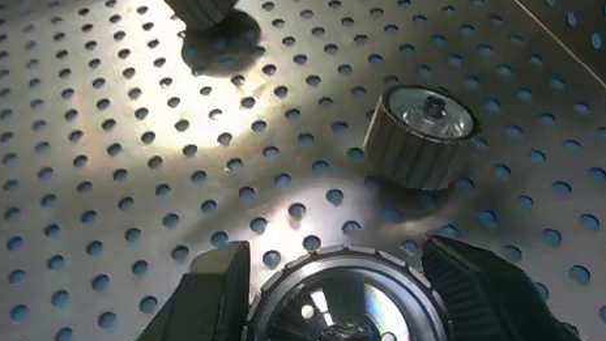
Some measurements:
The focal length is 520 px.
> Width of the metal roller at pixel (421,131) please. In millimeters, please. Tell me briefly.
Measured across, the metal roller at pixel (421,131) comes to 33 millimeters.
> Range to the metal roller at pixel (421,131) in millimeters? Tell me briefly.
In this image, the depth of the metal roller at pixel (421,131) is roughly 168 millimeters.
